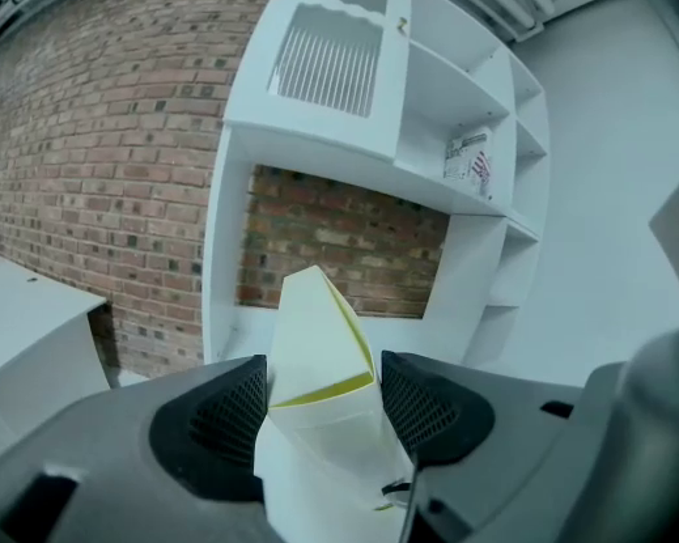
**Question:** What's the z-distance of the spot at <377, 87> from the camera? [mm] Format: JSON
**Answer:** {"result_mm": 273}

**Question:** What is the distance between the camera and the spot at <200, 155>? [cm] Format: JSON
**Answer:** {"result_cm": 46.6}

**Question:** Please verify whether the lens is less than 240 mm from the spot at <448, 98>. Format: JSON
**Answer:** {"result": false}

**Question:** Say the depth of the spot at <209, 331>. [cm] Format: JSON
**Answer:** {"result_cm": 32.8}

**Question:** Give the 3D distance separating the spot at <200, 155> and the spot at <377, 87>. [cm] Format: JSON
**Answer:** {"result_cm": 53.7}

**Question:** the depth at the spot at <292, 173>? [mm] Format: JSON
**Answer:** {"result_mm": 563}

